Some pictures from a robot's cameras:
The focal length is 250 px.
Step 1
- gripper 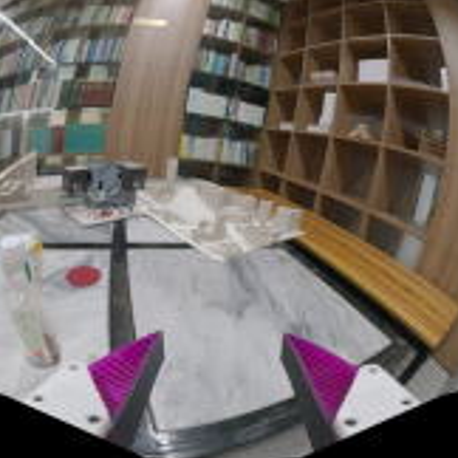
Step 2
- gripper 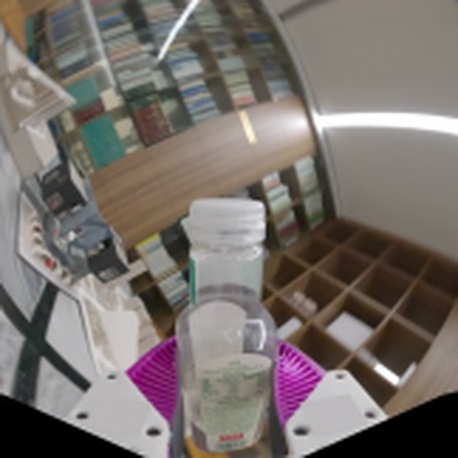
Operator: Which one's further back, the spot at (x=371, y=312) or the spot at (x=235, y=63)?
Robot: The spot at (x=235, y=63)
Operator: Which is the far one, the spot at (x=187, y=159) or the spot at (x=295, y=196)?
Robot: The spot at (x=295, y=196)
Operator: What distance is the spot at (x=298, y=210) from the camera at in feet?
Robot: Approximately 10.2 feet
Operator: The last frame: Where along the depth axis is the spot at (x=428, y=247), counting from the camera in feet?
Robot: Approximately 6.9 feet
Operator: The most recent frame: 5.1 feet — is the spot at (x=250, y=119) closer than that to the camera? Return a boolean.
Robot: False
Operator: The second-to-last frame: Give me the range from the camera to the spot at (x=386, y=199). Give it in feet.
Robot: Approximately 5.1 feet
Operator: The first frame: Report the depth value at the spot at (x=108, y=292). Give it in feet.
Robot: Approximately 1.6 feet
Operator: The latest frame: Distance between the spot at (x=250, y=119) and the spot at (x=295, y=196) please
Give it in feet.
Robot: Approximately 3.6 feet
